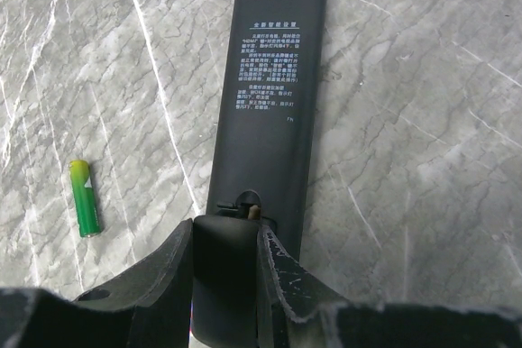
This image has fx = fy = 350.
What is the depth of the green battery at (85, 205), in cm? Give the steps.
Actual span ≈ 4.4 cm
Edge pixels: (78, 159), (91, 236)
Span in pixels = √((91 - 78)² + (236 - 159)²) = 78 px
Distance from the camera = focal length × actual span / span in pixels = 350 × 4.4 / 78 = 19.7 cm
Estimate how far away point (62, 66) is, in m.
0.222
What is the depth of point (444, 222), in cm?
15.6
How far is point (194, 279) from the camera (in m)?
0.119
